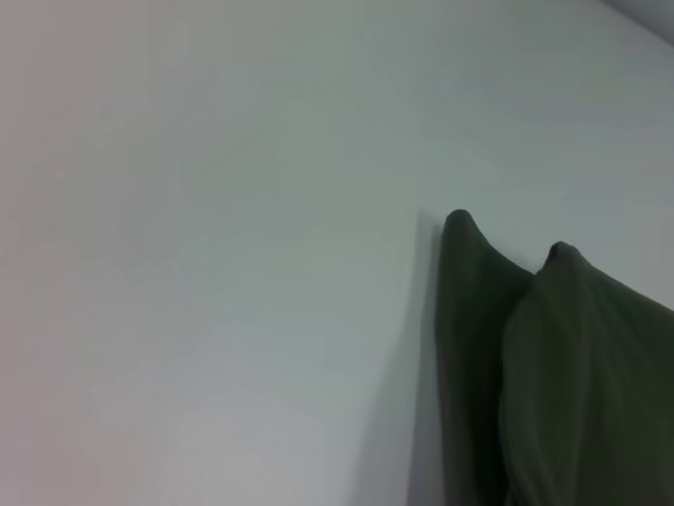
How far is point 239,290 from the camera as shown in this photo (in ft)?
0.95

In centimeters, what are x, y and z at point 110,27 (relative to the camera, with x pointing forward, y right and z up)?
(36.9, -10.9, 10.8)

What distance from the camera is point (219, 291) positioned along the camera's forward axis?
0.29 meters

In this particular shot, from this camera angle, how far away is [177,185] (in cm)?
31.4

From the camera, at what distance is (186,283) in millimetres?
281

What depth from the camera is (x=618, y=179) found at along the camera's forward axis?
524 millimetres

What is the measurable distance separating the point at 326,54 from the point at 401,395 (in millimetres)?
232

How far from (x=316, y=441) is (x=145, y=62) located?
202mm

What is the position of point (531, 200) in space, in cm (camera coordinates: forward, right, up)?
(43.7, 11.0, 3.0)

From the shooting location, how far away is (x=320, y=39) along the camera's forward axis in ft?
1.50

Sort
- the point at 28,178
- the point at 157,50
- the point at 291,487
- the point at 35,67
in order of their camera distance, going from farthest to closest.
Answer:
the point at 157,50 → the point at 35,67 → the point at 28,178 → the point at 291,487

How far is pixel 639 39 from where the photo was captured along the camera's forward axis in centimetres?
85.8

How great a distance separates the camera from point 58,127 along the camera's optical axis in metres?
0.31

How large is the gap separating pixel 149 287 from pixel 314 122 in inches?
5.85

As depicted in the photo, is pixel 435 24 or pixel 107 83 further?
pixel 435 24

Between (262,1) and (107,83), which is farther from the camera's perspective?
(262,1)

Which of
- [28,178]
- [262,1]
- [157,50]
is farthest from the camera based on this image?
[262,1]

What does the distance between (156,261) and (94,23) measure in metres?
0.15

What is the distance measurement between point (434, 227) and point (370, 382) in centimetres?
10.8

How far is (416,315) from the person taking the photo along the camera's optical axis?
0.33 m

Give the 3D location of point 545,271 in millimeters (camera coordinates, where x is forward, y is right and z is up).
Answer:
(382, 103, -9)

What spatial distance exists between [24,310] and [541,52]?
20.21 inches

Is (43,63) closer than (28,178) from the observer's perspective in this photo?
No
